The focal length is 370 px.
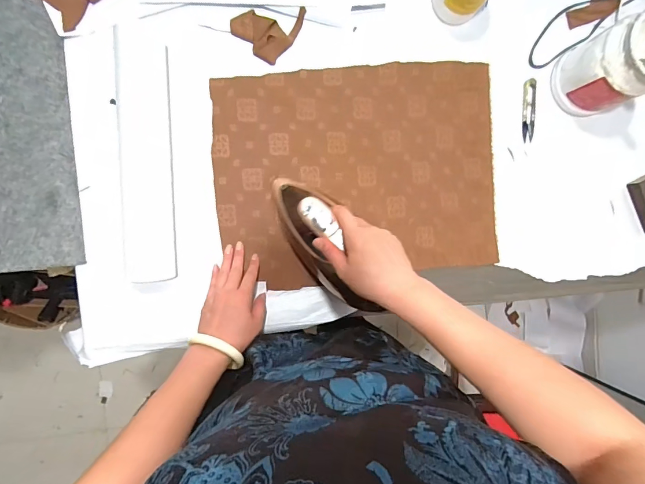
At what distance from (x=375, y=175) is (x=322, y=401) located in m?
0.428

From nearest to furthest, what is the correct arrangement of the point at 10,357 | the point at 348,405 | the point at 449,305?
the point at 348,405, the point at 449,305, the point at 10,357

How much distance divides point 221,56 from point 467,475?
620mm

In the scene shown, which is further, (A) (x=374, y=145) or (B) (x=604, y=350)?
(B) (x=604, y=350)

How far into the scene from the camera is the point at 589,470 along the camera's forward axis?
0.948 ft

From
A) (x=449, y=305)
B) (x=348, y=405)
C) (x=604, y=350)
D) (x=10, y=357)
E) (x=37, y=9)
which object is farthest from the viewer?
(x=604, y=350)

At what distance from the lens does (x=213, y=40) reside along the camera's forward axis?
0.583m

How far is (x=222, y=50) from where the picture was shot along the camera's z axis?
58.7 centimetres

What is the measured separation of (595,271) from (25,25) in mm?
1038

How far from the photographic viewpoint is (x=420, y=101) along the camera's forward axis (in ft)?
2.096

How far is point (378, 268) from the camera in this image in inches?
16.86

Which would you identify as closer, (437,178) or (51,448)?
(437,178)

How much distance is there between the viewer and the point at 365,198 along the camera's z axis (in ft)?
2.060

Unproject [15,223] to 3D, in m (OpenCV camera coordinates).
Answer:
(-0.461, -0.027, 0.559)

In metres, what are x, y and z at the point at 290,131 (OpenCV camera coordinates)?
(-0.052, -0.182, 0.610)

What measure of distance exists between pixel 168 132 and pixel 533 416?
58.8 cm

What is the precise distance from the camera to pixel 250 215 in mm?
609

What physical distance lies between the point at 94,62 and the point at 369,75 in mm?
417

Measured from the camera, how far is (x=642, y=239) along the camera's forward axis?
0.713 m

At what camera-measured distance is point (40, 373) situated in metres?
1.325

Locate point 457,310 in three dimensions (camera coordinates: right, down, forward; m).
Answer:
(0.143, 0.073, 0.392)

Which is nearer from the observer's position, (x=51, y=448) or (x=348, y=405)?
(x=348, y=405)

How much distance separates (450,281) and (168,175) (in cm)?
50.6
